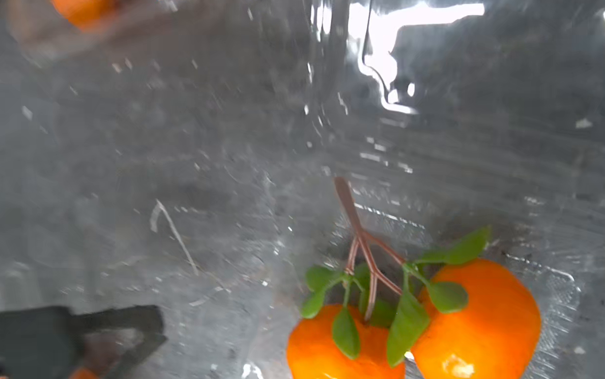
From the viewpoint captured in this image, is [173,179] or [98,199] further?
[98,199]

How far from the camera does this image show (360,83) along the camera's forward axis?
23.3 cm

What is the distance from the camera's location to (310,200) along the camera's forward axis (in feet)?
0.77

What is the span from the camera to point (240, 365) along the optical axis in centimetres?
23.7

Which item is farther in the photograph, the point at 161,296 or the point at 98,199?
the point at 98,199

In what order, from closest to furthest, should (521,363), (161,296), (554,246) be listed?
(521,363), (554,246), (161,296)

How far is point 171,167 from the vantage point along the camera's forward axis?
0.28 m

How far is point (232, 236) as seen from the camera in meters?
0.25

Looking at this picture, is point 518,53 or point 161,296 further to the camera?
point 161,296

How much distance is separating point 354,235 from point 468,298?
0.09 metres

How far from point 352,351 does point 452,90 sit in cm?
15.7

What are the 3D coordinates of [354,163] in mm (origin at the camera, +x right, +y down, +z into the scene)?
(34, -15, 228)

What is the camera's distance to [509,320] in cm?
14.1

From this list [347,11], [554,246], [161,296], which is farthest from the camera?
[161,296]

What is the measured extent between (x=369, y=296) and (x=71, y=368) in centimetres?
13.9

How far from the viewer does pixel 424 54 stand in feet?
0.73

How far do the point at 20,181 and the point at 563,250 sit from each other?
1.546 ft

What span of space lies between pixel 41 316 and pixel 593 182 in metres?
0.25

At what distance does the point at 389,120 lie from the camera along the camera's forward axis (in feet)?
0.73

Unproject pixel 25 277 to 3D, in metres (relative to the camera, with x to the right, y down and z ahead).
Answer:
(-0.289, 0.085, 0.324)

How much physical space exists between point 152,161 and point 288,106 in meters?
0.13

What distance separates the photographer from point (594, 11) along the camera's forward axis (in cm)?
19.6

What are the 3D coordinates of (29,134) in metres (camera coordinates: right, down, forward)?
(-0.290, -0.054, 0.342)
